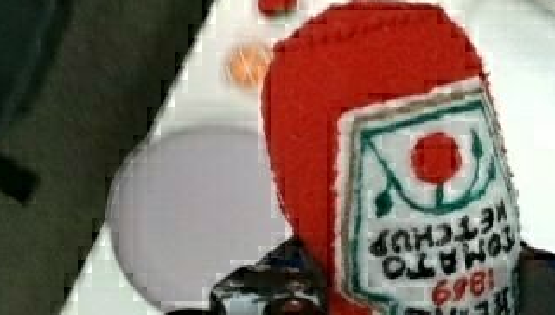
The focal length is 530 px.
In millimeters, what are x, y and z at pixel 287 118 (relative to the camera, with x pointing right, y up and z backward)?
(3, 10, -131)

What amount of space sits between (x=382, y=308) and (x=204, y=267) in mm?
411

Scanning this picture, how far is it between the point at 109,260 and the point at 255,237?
0.453 ft

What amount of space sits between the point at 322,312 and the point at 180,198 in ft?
1.413

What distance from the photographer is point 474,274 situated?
0.131 metres

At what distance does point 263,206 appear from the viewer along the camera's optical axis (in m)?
0.533

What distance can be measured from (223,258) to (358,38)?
0.423m

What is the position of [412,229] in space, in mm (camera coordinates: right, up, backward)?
(32, -17, -127)

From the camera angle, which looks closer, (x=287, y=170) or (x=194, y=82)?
(x=287, y=170)

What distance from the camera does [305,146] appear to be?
130mm

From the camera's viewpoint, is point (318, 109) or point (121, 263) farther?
point (121, 263)

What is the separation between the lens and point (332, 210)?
0.129 m

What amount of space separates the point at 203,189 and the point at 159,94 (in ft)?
3.041

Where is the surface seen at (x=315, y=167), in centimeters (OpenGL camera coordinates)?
(0.9, -0.2, -12.9)

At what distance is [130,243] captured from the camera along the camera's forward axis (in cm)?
51.6

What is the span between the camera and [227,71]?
1.786 feet

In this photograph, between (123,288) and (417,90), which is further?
(123,288)

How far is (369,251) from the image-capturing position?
12.7 centimetres

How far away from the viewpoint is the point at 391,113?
0.126 m

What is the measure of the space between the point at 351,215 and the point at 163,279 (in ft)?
1.383

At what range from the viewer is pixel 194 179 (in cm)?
52.8
